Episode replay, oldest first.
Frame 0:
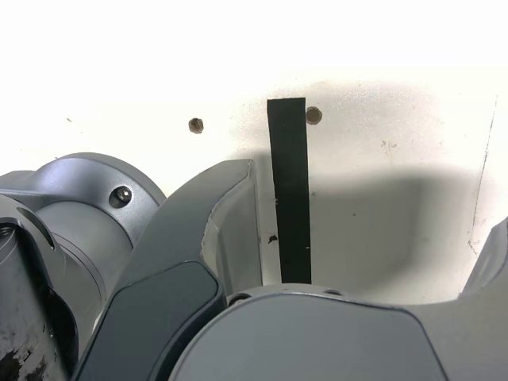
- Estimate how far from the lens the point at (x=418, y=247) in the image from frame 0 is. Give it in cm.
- Roughly 18.7 cm
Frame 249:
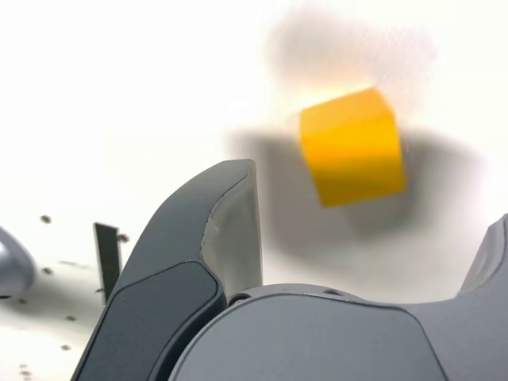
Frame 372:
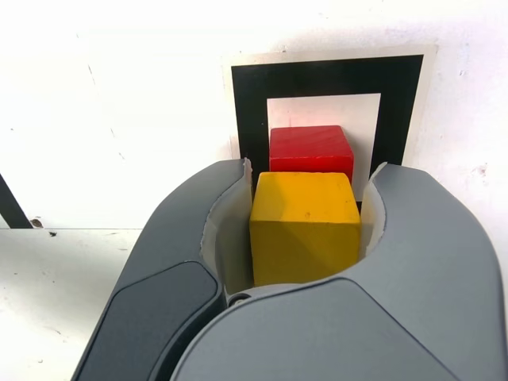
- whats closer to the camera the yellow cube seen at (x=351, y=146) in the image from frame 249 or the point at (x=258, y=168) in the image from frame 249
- The yellow cube seen at (x=351, y=146) in the image from frame 249
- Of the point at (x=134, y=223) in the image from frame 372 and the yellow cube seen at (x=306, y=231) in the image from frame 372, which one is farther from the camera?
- The point at (x=134, y=223) in the image from frame 372
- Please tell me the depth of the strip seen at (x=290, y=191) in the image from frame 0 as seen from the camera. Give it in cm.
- Roughly 18.2 cm
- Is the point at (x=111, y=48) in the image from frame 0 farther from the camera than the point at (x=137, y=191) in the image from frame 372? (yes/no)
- No
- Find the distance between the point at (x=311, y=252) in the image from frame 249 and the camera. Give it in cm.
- Roughly 22.4 cm
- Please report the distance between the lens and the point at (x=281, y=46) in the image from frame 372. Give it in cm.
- Roughly 15.6 cm
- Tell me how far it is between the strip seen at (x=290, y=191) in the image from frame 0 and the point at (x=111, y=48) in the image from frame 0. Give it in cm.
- Roughly 12.4 cm
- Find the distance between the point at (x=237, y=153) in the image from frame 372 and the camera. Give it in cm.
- Roughly 19.1 cm
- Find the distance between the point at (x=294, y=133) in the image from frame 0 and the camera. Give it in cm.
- Roughly 16.8 cm
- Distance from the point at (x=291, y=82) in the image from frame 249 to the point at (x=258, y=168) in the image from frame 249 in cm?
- Roughly 5.6 cm
